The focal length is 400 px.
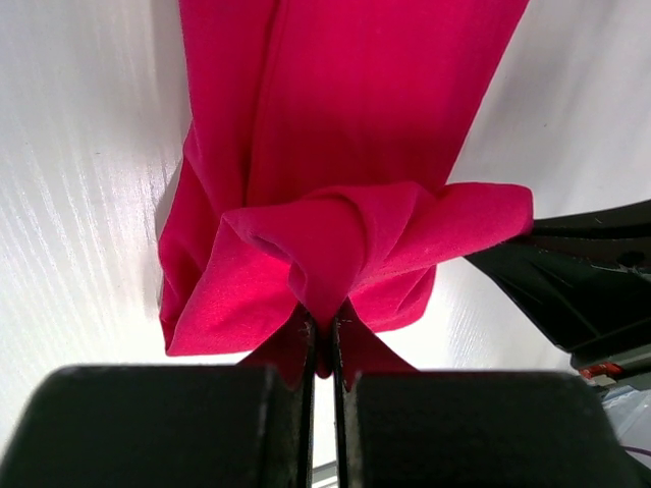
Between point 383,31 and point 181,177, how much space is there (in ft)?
0.340

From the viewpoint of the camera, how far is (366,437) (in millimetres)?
32

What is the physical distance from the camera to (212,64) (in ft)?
0.464

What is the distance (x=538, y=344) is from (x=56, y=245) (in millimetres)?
424

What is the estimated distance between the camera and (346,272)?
124 millimetres

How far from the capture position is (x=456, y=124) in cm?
19.5

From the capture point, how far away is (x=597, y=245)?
6.30 inches

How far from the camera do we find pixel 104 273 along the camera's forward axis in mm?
183

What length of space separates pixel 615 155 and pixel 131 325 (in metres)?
0.339

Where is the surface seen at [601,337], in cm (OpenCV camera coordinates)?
(12.6, 4.3, 17.4)

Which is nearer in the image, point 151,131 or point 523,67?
point 151,131

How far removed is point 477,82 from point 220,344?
18.5cm

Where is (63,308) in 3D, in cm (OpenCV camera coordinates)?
(-12.7, 3.1, 18.5)

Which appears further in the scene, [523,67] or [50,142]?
[523,67]

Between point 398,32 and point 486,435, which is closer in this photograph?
point 486,435

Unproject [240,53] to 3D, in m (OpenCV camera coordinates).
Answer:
(-0.032, -0.071, 0.143)

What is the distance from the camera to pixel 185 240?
177mm

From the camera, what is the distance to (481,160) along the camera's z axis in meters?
0.231

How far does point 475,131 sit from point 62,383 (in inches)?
8.90

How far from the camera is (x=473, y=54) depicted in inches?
6.93

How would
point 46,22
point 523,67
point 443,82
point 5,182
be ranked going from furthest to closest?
point 523,67
point 443,82
point 5,182
point 46,22

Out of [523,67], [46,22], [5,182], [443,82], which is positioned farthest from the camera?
[523,67]

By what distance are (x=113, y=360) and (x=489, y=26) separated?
0.836 ft
